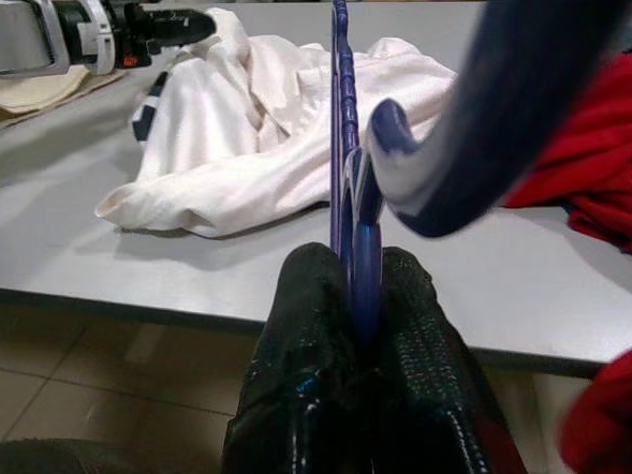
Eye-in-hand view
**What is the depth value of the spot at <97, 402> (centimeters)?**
98.0

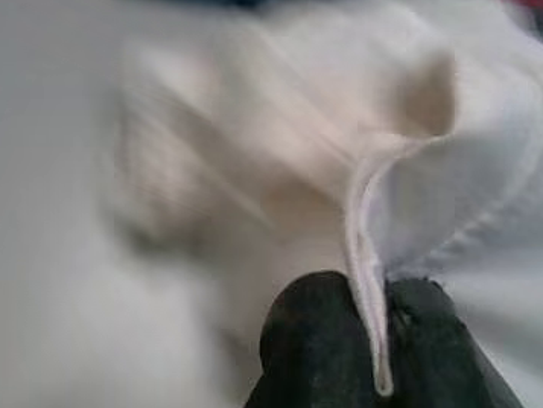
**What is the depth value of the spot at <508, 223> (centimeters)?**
9.7

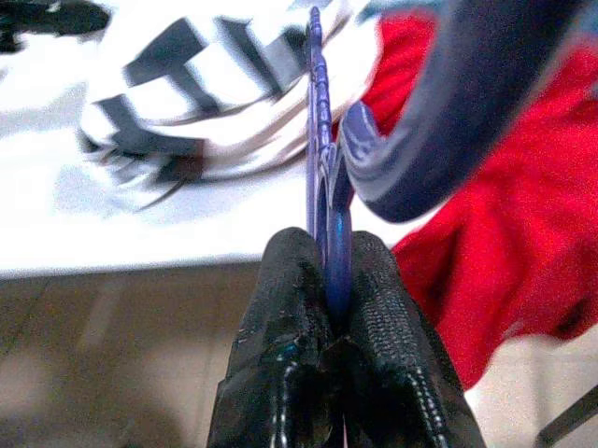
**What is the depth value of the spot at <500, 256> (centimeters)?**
20.7

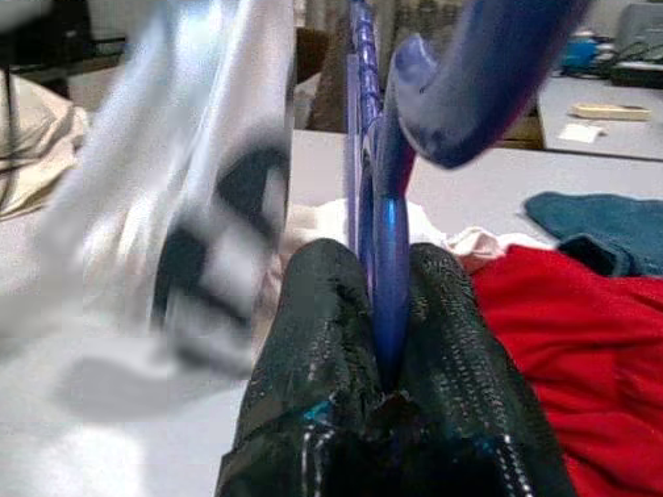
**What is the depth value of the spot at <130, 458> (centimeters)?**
29.5

